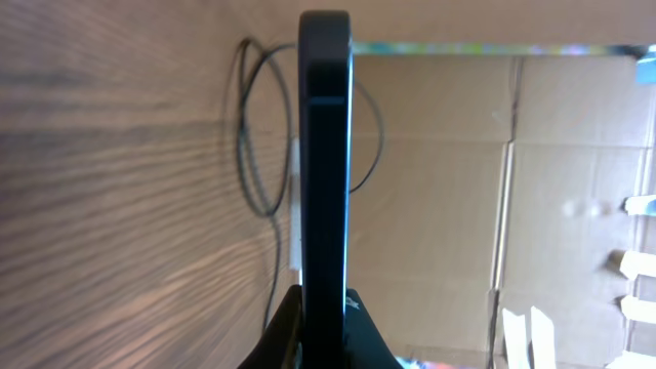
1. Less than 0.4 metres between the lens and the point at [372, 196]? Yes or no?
no
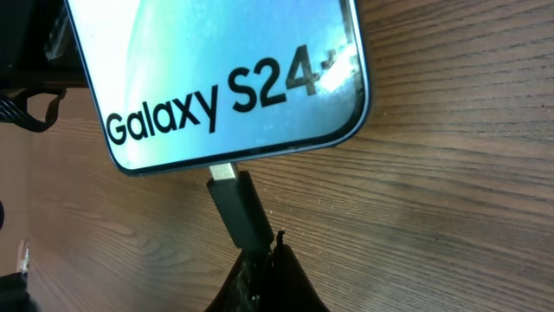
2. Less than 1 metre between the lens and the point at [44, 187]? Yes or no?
yes
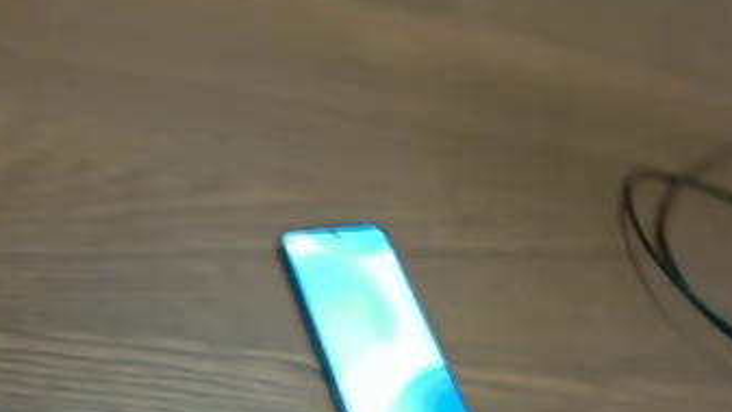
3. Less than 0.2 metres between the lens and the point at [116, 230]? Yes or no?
no
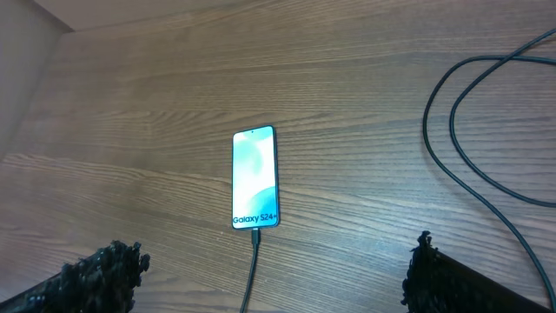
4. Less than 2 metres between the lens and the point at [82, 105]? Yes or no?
yes
